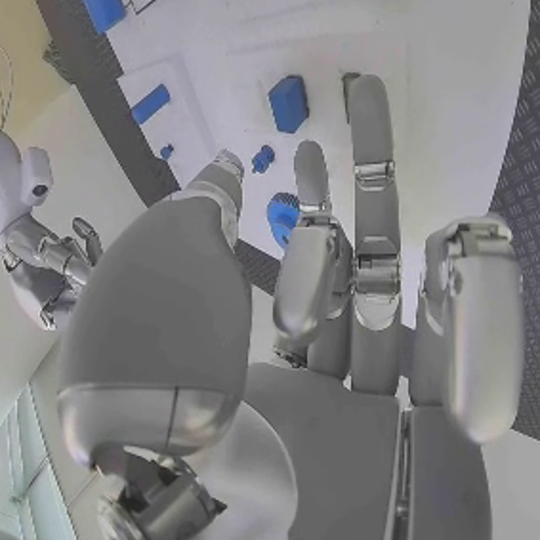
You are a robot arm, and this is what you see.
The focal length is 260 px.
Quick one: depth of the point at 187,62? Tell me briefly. Looks like 17.7 cm.
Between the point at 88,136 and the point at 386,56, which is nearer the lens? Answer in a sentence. It's the point at 386,56.
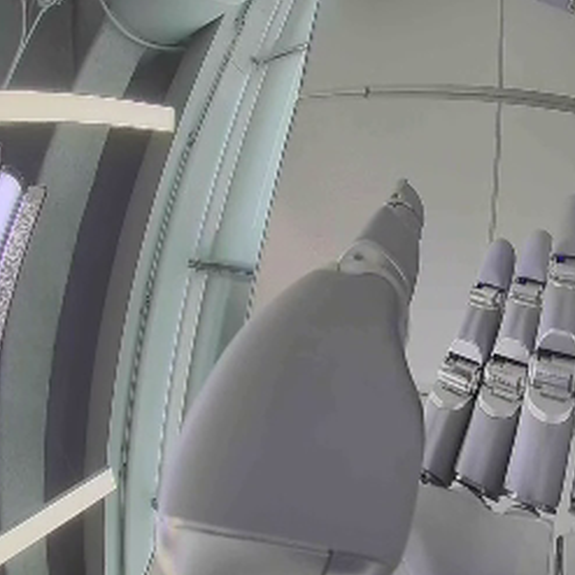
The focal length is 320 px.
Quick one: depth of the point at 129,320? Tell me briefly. Looks like 180.3 cm.
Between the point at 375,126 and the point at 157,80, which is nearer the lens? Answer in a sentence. It's the point at 375,126.
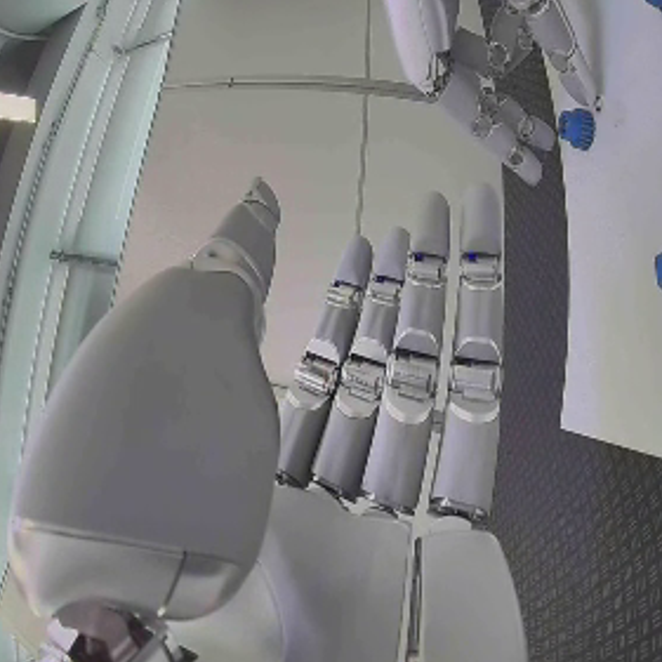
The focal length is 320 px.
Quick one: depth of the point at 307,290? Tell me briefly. Looks like 99.0 cm.
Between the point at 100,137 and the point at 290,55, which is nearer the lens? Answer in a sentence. It's the point at 290,55.
